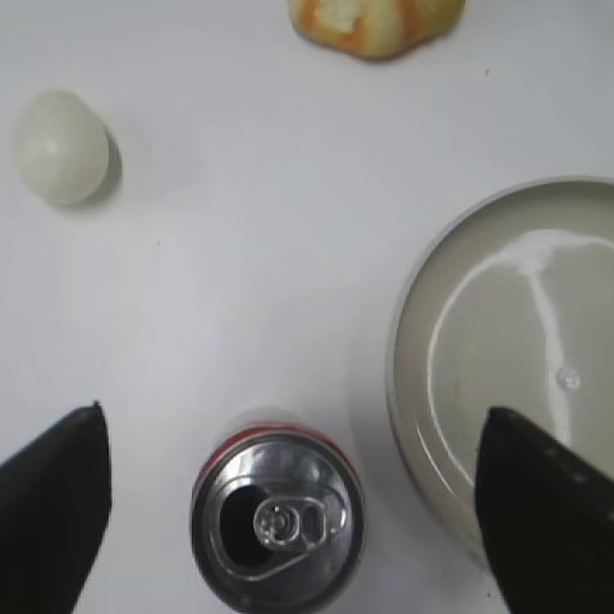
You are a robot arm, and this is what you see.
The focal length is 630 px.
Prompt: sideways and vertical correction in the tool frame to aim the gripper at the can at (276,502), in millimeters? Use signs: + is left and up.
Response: 3, -57

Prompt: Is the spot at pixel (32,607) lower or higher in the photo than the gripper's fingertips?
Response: lower

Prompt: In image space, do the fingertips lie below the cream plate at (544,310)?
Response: yes

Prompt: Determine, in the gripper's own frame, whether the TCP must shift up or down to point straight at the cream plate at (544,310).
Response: down

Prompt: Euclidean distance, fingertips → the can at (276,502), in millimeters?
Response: 78

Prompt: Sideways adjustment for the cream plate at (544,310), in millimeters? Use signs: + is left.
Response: -140

